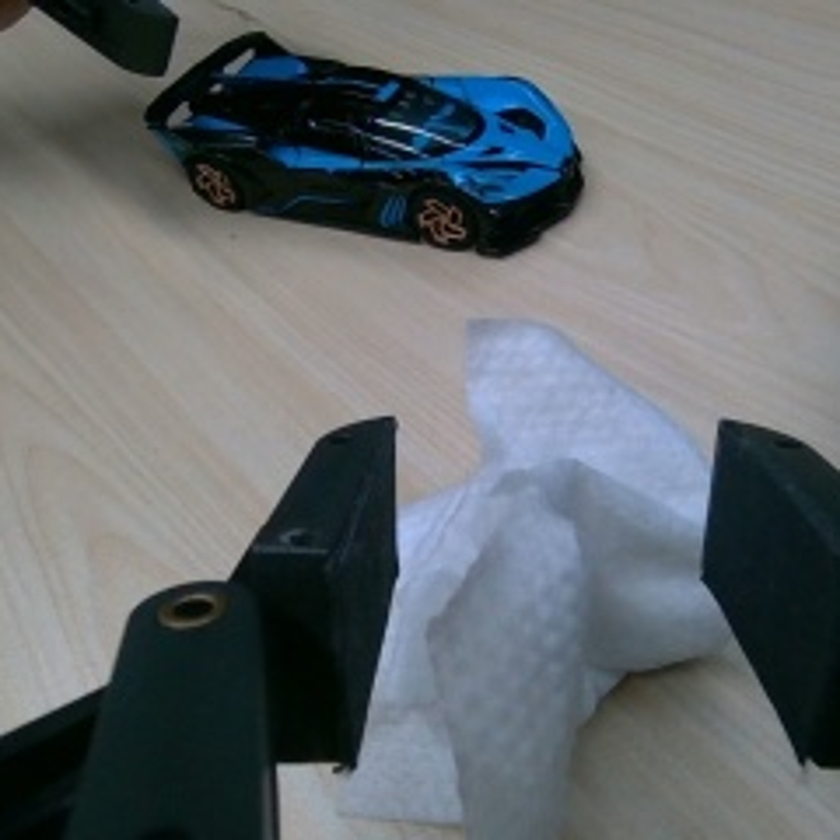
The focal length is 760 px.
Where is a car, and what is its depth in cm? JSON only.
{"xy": [425, 159], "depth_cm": 24.0}
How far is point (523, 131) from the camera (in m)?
0.249
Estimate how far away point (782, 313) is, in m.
0.210
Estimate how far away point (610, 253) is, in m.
0.236
